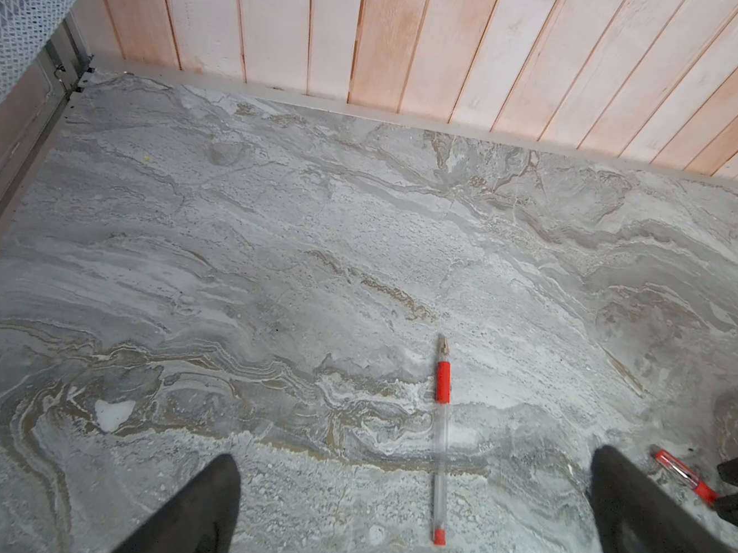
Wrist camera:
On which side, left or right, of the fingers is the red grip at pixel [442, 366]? right
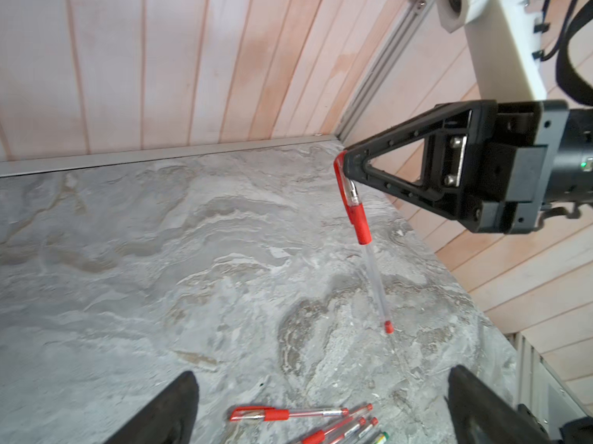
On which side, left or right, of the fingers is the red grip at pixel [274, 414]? left
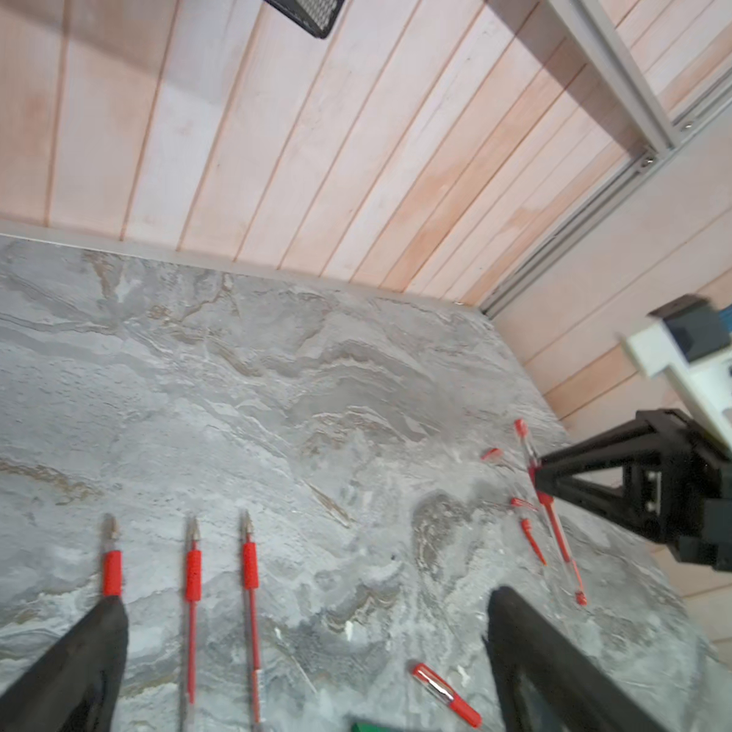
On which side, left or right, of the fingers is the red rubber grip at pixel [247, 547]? left
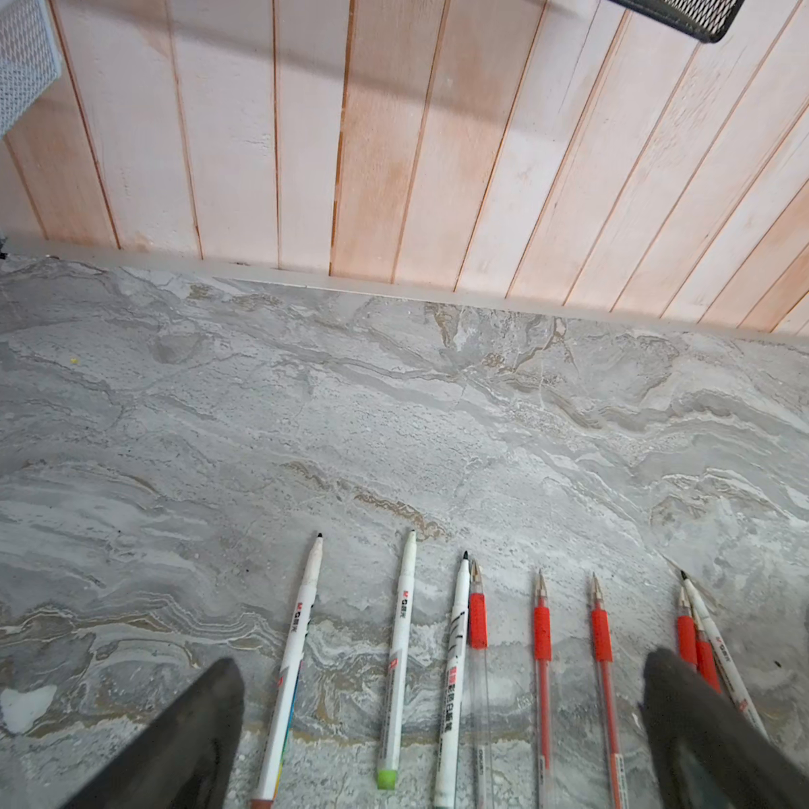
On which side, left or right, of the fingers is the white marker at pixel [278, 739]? left
